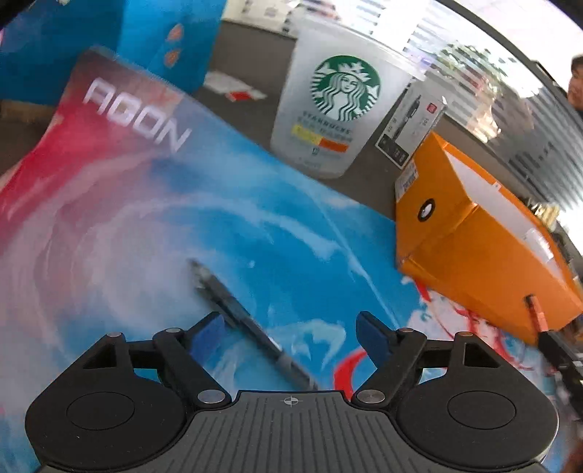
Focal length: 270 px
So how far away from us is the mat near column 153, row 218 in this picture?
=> Its depth is about 19.3 centimeters.
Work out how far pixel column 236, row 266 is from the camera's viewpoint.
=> 19.3 centimeters or so.
